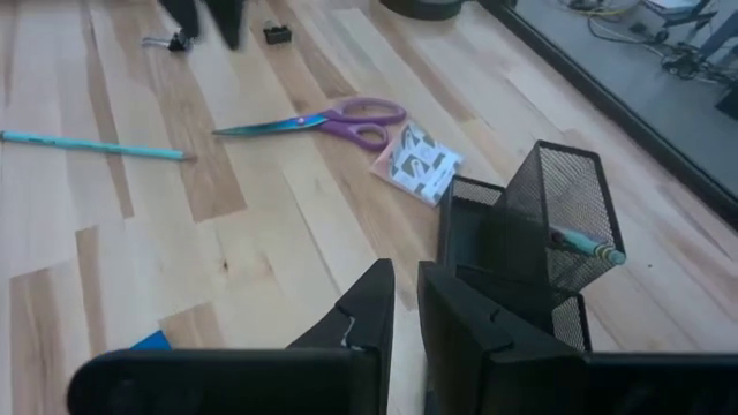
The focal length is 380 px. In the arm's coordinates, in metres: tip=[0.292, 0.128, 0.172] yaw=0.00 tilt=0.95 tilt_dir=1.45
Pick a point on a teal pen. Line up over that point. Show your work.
Teal pen: at (8, 136)
Going straight down, the gripper lands at: (341, 381)
Offset right in the image ≈ -0.316 m
Offset up in the image ≈ 0.197 m
Image right, in the arm's axes = (cos(yaw), sin(yaw)) = (cos(0.00), sin(0.00)) = (1.000, 0.000)
Image up, in the arm's axes = (-sin(yaw), cos(yaw)) = (0.000, 1.000)
Move = offset right × image right + offset up × image up = -0.316 × (1.000, 0.000) + 0.197 × (0.000, 1.000) = (-0.316, 0.197) m
New position = tip + move = (0.292, 0.128) + (-0.316, 0.197) = (-0.024, 0.325) m
Distance to move = √((-0.316)² + 0.197²) = 0.372 m
Lined up to begin with (within 0.02 m)? 0.372 ≥ 0.02, so no
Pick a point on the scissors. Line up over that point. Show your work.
Scissors: at (331, 121)
Going straight down, the gripper lands at: (341, 381)
Offset right in the image ≈ -0.024 m
Offset up in the image ≈ 0.263 m
Image right, in the arm's axes = (cos(yaw), sin(yaw)) = (cos(0.00), sin(0.00)) = (1.000, 0.000)
Image up, in the arm's axes = (-sin(yaw), cos(yaw)) = (0.000, 1.000)
Move = offset right × image right + offset up × image up = -0.024 × (1.000, 0.000) + 0.263 × (0.000, 1.000) = (-0.024, 0.263) m
New position = tip + move = (0.292, 0.128) + (-0.024, 0.263) = (0.268, 0.391) m
Distance to move = √((-0.024)² + 0.263²) = 0.264 m
Lined up to begin with (within 0.02 m)? 0.264 ≥ 0.02, so no
